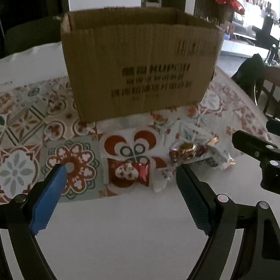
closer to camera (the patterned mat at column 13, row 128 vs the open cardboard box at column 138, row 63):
the open cardboard box
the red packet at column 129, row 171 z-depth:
7 inches
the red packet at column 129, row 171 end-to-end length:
2 inches
